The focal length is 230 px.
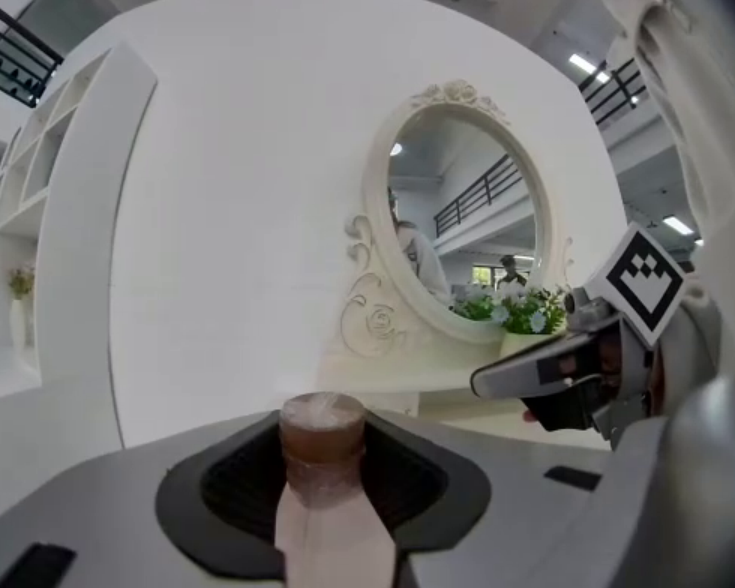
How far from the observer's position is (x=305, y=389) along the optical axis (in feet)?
1.574

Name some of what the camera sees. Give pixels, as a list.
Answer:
- small pale pink bottle (329, 516)

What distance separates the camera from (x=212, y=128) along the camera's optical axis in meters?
0.479

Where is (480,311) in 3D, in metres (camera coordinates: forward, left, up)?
(0.496, -0.254, -0.037)

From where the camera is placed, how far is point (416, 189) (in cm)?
53.3

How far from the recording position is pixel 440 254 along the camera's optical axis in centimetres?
53.6

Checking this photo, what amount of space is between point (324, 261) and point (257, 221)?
19.5 cm

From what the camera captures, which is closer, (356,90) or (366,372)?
(366,372)

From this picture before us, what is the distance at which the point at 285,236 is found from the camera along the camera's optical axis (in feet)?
1.614

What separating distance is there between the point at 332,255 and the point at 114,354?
747mm

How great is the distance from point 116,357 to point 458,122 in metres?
1.241

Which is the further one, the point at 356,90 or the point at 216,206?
the point at 356,90

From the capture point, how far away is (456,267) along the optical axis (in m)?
0.540

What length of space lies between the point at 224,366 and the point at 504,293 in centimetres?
67.0

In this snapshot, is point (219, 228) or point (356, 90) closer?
point (219, 228)

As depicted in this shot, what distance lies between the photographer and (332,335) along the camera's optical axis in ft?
1.570

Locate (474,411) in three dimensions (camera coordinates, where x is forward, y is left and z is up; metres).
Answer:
(0.434, -0.231, -0.241)

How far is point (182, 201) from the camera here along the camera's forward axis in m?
0.465
